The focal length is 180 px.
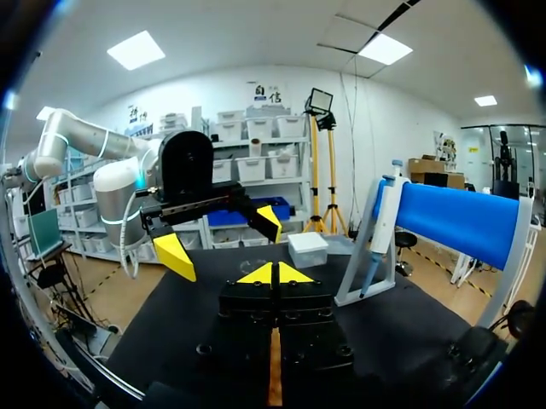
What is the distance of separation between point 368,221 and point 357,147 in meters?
2.53

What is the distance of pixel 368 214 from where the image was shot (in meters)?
0.30

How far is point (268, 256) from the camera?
611mm

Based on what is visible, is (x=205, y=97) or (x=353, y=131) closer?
(x=205, y=97)

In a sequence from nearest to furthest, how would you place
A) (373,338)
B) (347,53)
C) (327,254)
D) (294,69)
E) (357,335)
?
(373,338) → (357,335) → (327,254) → (347,53) → (294,69)

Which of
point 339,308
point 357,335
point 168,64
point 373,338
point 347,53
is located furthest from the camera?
point 347,53

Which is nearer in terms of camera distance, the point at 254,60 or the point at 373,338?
the point at 373,338

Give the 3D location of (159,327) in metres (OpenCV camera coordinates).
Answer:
(-0.253, 0.275, 0.249)

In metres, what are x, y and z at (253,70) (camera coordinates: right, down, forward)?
(-0.328, -1.841, 2.070)

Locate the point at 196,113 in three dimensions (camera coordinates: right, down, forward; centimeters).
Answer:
(-83.6, -89.5, 159.3)

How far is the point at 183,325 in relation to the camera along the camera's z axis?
272 mm

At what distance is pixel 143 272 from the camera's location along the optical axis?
5.392 ft

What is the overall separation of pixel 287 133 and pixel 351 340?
1.81m

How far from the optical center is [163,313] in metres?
0.30

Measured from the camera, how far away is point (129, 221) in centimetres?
25.3

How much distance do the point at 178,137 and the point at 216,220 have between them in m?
1.68

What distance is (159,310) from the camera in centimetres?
30.3

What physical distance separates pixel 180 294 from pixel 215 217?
4.598 ft

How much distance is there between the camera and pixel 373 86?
2331mm

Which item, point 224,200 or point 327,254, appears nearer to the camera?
point 224,200

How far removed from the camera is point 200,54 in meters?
1.56

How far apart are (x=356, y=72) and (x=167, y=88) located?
2.93 m

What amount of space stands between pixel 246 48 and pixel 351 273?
2.46 meters
